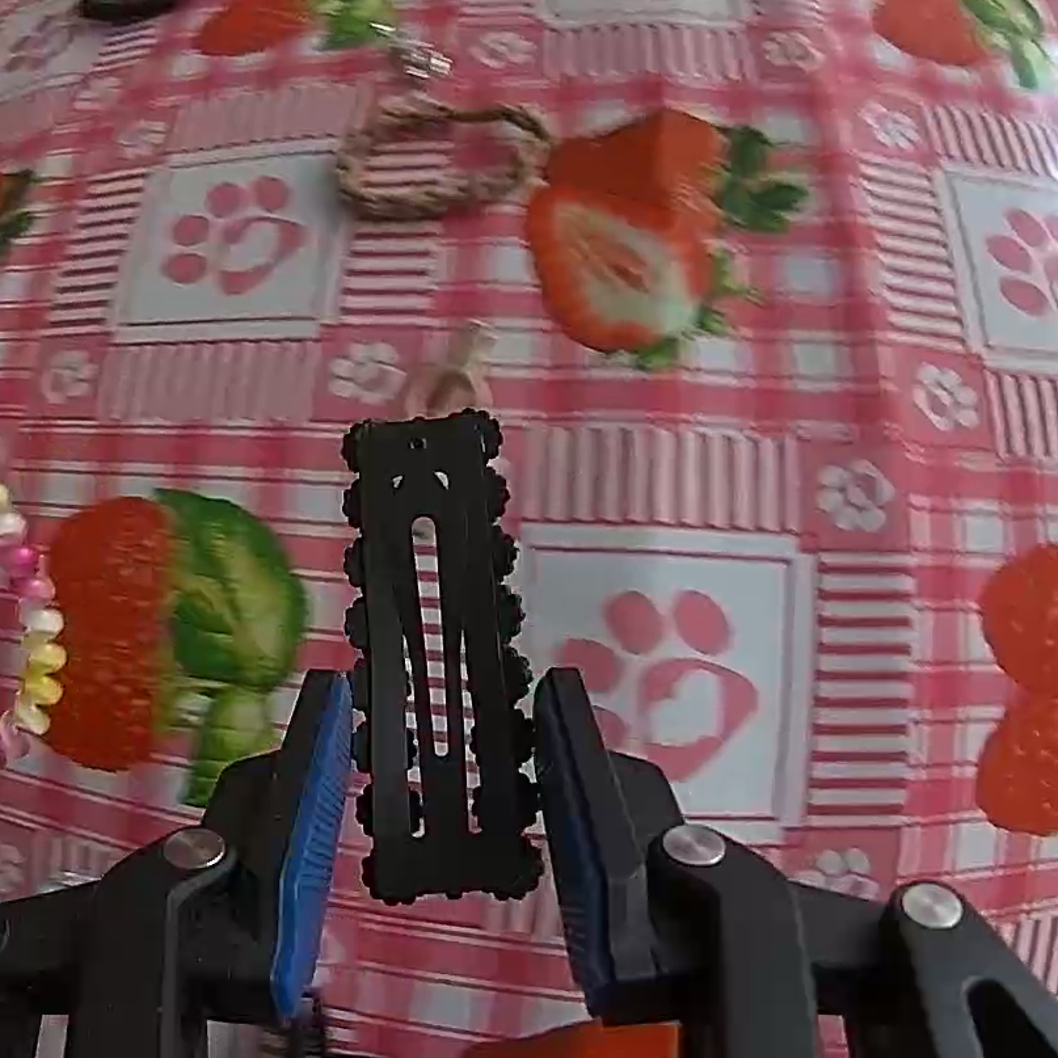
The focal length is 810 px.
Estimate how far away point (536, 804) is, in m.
0.120
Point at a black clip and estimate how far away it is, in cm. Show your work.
Position in the image: (441, 648)
Edge pixels: (426, 418), (453, 898)
Size in pixels = √((453 - 426)² + (898 - 418)²) = 481 px
True size ≈ 7.9 cm
Distance = focal length × true size / size in pixels = 810 × 7.9 / 481 = 13.3 cm
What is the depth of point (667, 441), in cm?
19.2
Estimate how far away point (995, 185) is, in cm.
19.6
